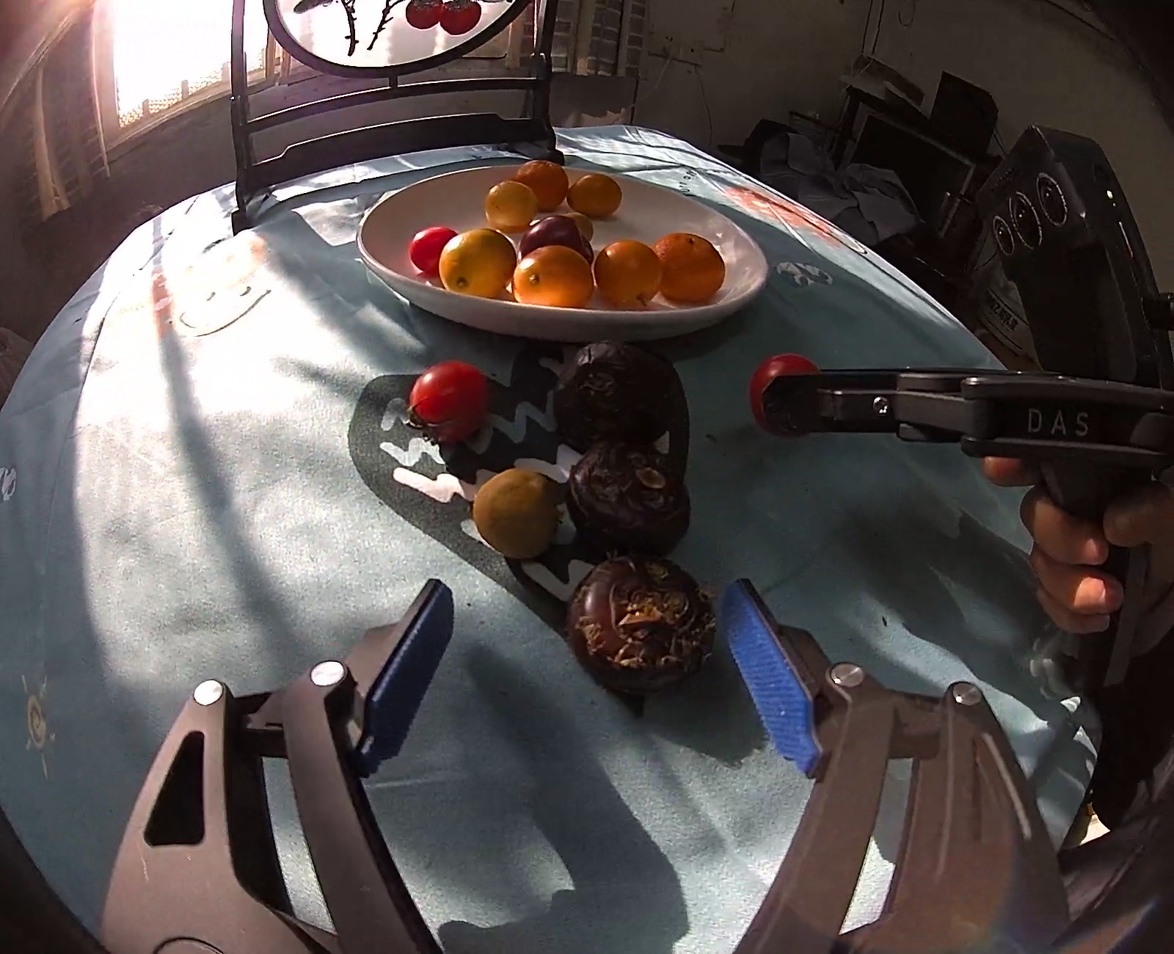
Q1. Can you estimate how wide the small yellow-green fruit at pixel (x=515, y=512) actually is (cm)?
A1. 2.8

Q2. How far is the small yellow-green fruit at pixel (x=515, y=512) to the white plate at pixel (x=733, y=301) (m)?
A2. 0.146

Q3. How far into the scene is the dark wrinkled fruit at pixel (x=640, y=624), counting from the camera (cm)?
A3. 11.3

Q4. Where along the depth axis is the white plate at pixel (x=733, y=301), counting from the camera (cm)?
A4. 19.9

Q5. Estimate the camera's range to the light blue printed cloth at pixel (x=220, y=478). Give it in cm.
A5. 14.2

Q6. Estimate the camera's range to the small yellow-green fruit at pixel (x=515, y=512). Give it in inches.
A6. 5.3

